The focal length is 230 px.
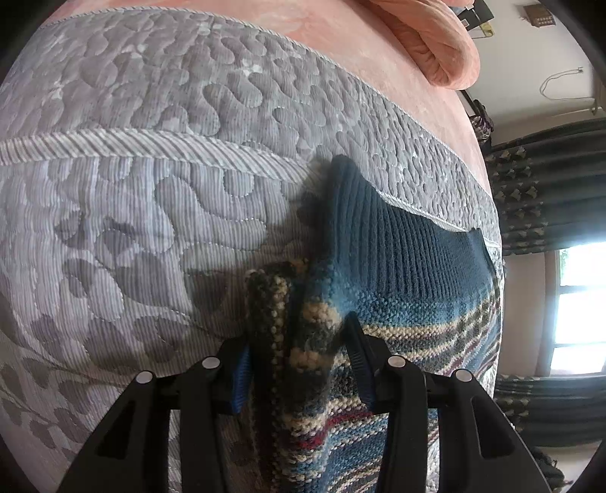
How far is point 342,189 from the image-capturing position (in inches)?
5.51

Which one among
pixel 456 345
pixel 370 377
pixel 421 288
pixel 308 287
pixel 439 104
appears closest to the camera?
pixel 370 377

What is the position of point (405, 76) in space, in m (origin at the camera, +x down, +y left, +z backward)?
(-0.320, -0.181, -0.288)

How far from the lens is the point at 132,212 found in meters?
0.079

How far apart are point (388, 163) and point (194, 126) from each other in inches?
6.60

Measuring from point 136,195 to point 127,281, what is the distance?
38mm

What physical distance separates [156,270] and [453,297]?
244 mm

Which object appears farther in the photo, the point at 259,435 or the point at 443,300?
the point at 443,300

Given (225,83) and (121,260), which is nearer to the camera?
(121,260)

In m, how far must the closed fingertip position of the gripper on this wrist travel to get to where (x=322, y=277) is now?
0.037

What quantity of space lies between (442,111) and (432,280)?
0.444 meters

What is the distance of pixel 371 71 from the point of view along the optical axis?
0.215 m

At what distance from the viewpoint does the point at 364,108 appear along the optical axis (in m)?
0.187

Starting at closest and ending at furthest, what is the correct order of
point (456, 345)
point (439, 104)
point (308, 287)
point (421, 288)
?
1. point (308, 287)
2. point (421, 288)
3. point (456, 345)
4. point (439, 104)

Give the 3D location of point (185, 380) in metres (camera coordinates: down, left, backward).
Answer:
(0.041, 0.040, -0.063)

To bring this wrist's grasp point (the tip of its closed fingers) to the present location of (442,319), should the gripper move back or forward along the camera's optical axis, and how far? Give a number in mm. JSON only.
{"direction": "forward", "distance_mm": 43}

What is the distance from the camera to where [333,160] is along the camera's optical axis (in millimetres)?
150

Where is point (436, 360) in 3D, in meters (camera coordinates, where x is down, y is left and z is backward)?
(0.092, -0.120, -0.169)

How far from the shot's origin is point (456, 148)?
1.196 ft

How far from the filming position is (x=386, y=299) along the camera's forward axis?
0.138 meters

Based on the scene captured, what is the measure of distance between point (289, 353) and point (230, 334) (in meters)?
0.033

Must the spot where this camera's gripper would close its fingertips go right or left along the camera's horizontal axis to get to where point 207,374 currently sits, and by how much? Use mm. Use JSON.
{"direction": "left", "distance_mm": 33}

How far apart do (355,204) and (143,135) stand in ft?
0.431

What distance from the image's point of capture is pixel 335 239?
124 mm

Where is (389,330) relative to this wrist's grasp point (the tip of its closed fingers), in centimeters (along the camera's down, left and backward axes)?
(1.2, -5.5, -0.6)

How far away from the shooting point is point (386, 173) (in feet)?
0.623
